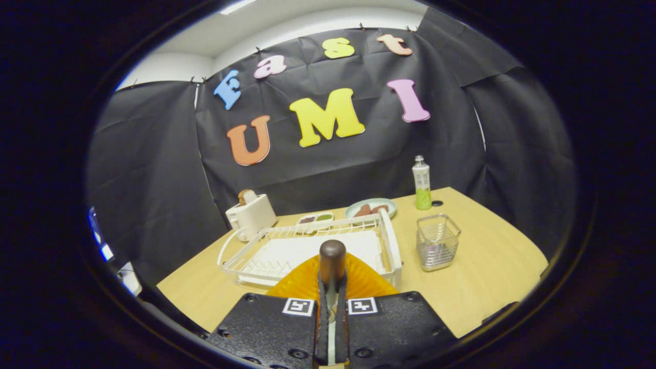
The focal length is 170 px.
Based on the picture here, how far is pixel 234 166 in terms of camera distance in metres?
0.893

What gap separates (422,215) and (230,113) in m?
1.220

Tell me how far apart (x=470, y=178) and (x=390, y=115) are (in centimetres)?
65.5

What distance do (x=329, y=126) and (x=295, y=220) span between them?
57.6cm

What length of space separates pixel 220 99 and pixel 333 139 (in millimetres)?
897

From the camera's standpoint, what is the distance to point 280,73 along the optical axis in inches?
28.72

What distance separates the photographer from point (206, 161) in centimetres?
87.0

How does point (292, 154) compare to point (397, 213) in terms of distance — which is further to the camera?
point (292, 154)

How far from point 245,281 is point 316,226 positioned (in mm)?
308

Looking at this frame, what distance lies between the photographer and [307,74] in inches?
28.65

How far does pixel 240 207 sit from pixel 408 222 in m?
0.621

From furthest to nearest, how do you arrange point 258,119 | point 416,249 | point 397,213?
point 258,119 → point 397,213 → point 416,249

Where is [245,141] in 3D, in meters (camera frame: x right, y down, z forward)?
(-0.528, -0.328, 0.857)

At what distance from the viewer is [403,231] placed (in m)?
0.453

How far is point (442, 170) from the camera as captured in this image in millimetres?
782

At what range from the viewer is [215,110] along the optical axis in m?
0.798

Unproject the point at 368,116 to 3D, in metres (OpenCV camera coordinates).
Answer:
(0.186, -0.432, 0.775)

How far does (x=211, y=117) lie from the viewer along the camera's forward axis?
807 millimetres

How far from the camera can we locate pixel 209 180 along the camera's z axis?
90.5 centimetres

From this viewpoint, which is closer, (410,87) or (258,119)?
(410,87)

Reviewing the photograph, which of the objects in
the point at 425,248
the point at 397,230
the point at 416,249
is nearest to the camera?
the point at 425,248

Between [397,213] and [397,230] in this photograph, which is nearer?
[397,230]

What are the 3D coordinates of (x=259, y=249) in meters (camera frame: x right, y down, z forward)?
(-0.252, 0.240, 0.488)
